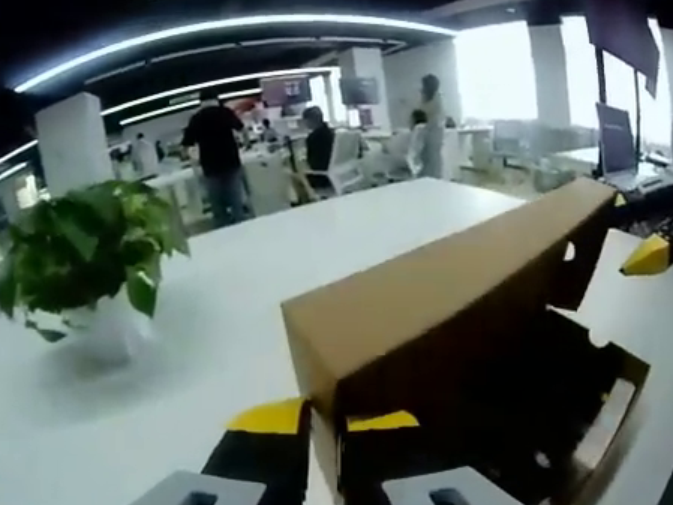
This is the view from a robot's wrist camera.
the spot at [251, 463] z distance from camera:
6 cm.
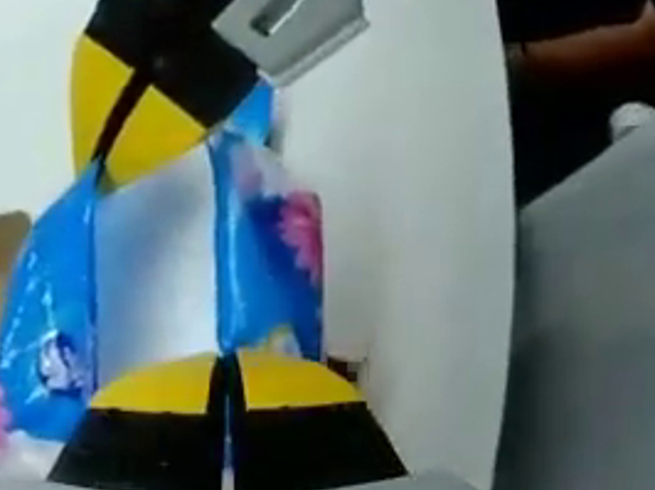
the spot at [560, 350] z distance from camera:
35 cm.
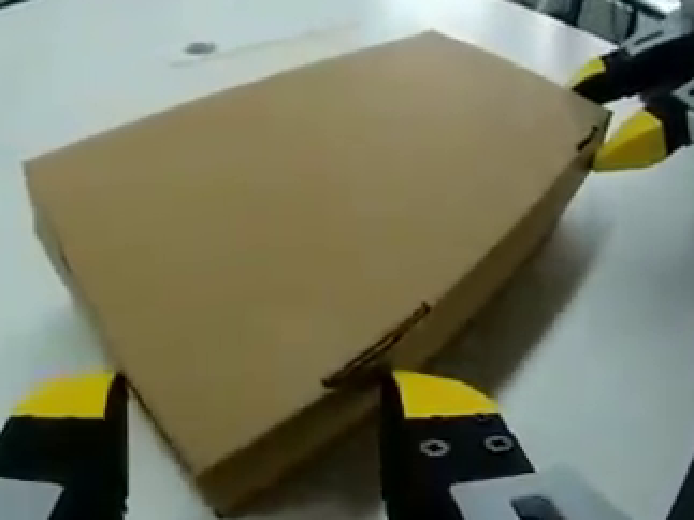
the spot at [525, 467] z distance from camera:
8 cm.
